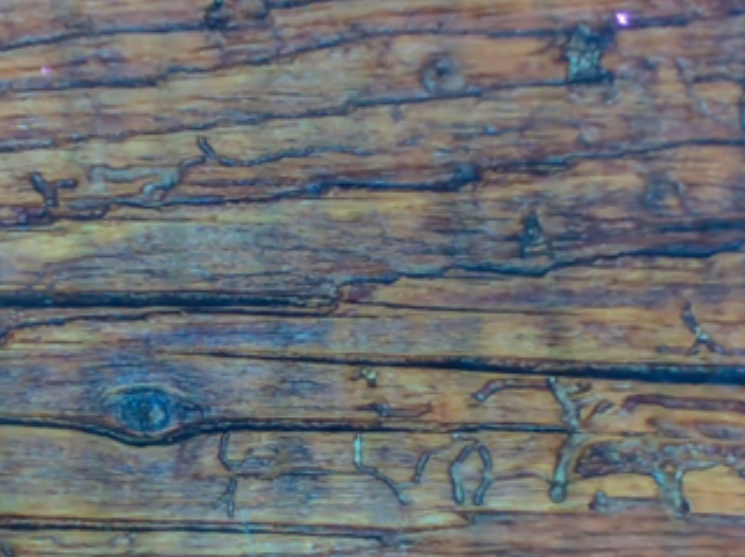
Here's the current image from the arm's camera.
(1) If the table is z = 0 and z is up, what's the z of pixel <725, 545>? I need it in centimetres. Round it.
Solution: approximately 0 cm
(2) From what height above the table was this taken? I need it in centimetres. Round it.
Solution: approximately 45 cm
